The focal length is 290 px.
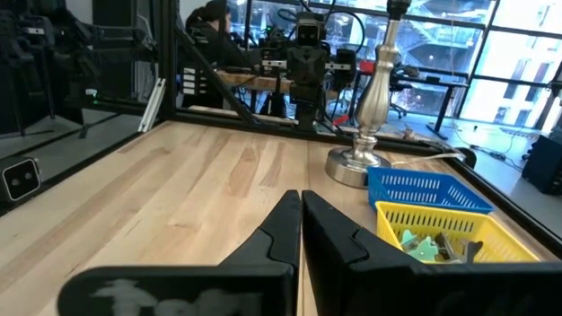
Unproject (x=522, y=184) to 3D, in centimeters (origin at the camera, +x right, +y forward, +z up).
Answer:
(247.6, 298.5, -27.2)

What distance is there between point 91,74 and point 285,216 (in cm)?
84.4

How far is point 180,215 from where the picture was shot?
1.283 feet

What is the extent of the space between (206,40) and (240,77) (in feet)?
0.983

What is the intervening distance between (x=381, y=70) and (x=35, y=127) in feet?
10.270

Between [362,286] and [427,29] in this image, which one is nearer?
[362,286]

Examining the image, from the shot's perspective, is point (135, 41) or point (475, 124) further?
point (475, 124)

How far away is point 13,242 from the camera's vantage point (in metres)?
0.306

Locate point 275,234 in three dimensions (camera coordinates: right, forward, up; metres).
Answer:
(-0.001, 0.073, -0.019)

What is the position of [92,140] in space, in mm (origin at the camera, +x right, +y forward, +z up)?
(-1655, 2530, 153)

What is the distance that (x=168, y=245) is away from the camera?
0.335m

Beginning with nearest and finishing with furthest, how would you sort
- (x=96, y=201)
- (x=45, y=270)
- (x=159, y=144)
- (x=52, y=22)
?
(x=45, y=270) < (x=96, y=201) < (x=159, y=144) < (x=52, y=22)

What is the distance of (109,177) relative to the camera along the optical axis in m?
0.456

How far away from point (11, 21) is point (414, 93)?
411.3 centimetres

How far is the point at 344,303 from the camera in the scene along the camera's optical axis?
6.6cm

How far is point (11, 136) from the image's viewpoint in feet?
7.445

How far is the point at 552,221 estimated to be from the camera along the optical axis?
2350mm

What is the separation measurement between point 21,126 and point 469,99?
192.17 inches

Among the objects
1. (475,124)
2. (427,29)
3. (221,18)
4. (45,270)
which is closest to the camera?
(45,270)

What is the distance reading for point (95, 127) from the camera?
9.195 feet

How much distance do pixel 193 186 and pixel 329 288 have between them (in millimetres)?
420

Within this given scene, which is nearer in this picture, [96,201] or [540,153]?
[96,201]

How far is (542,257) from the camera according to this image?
407 millimetres
